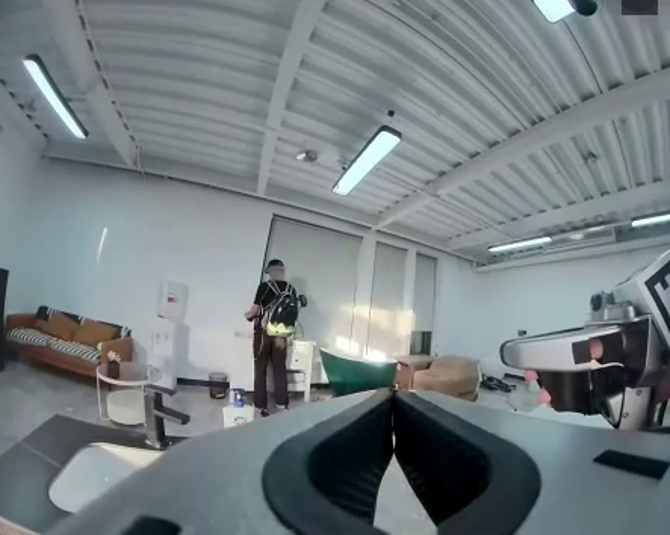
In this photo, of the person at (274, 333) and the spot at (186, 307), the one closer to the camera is the person at (274, 333).
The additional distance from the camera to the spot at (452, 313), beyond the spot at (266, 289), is 1.92m.
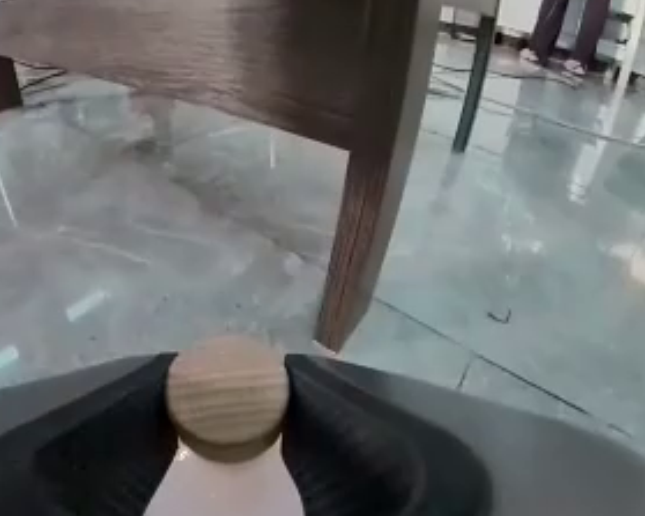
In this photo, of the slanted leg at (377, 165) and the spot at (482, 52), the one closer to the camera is the slanted leg at (377, 165).
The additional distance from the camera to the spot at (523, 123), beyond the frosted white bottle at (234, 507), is 0.54m.
